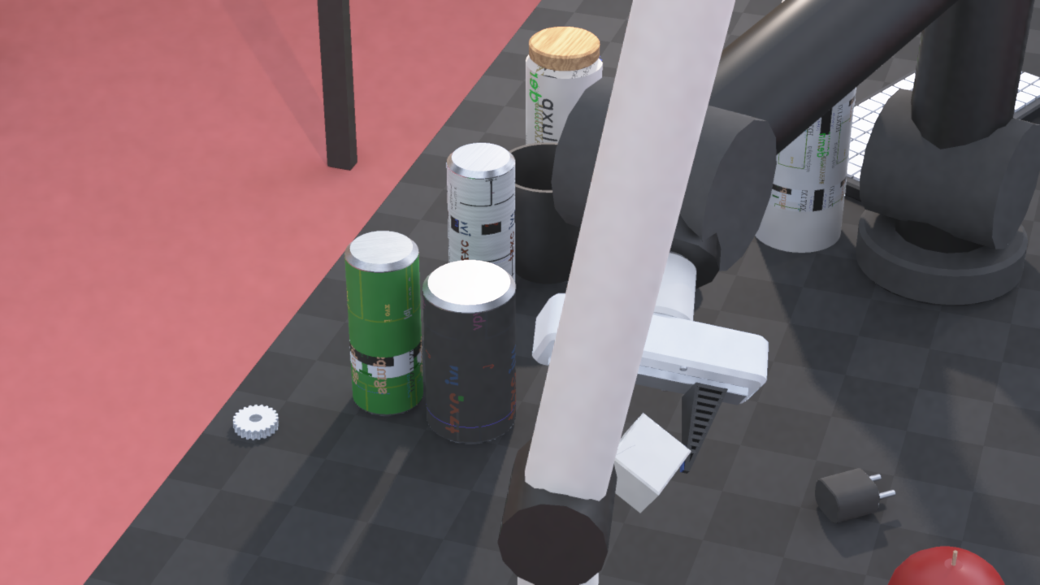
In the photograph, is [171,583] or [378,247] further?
[378,247]

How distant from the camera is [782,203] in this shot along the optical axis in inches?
63.57

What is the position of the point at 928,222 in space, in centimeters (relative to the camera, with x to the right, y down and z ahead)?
(32.8, -5.7, 155.7)

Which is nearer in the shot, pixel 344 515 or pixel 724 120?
pixel 724 120

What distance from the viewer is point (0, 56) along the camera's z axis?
13.389ft

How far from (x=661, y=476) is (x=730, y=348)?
0.331ft

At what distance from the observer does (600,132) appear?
4.158 ft

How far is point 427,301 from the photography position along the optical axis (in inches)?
53.56

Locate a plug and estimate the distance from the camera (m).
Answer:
(849,495), 1.327 m

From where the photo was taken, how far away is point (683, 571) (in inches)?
51.03

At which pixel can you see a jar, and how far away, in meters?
(557, 79), 1.696 meters

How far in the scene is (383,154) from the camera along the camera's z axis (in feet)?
12.217

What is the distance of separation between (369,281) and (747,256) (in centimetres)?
39.5

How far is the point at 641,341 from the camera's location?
3.160ft

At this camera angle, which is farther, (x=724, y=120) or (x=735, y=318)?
(x=735, y=318)

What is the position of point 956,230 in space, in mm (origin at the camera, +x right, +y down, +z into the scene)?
(348, -50, 1545)

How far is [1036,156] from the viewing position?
156.3 cm

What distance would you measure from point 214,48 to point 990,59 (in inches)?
111.72

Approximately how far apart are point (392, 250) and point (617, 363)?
44.9 cm
